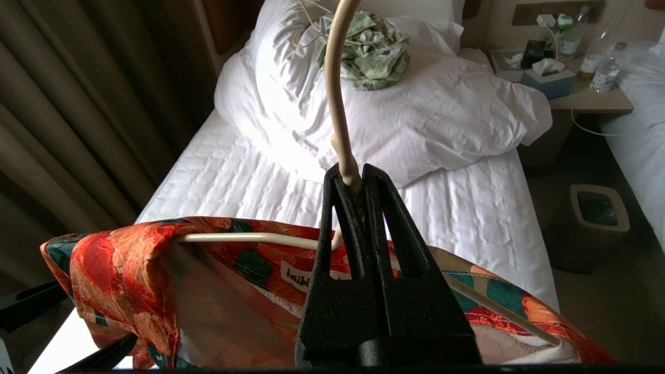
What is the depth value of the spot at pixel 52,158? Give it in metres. 1.379 metres
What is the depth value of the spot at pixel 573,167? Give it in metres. 1.608 metres
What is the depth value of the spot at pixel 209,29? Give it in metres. 1.400 metres
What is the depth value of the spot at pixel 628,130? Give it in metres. 1.247 metres
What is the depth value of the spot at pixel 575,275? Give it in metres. 1.363 metres
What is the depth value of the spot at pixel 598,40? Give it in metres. 1.425 metres
